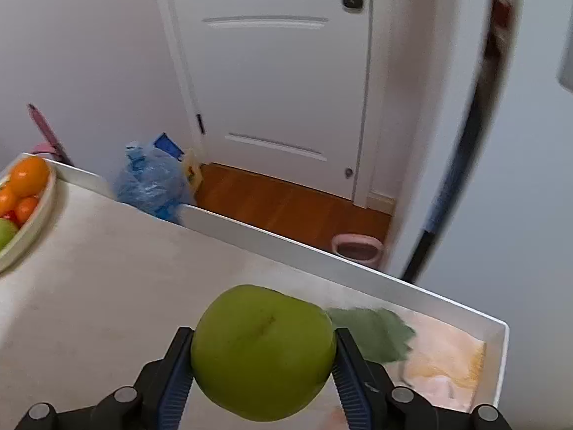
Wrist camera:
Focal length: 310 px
> I need the width of the green apple. Measure in millimetres.
49
> Can you tell how far the green apple is from the camera? Measure in millimetres.
89
